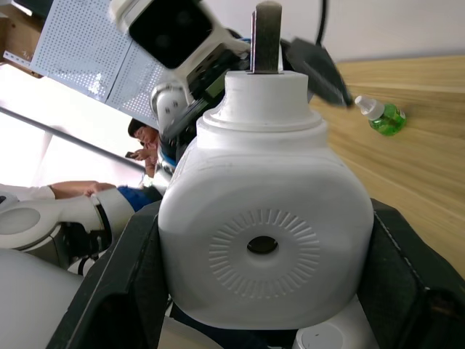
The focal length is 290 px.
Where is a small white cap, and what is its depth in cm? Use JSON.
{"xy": [372, 108], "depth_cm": 41.2}
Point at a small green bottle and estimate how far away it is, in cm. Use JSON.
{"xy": [386, 119], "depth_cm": 41.8}
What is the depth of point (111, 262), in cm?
6.5
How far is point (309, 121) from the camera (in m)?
0.072
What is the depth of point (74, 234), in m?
0.284
